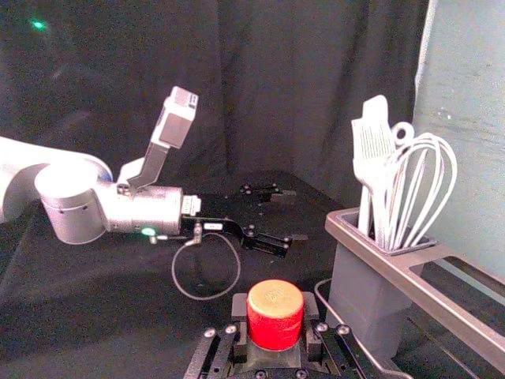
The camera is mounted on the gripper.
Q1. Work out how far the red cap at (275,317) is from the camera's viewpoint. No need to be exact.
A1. 13 cm.

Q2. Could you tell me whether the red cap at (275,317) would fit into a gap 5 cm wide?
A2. Yes.

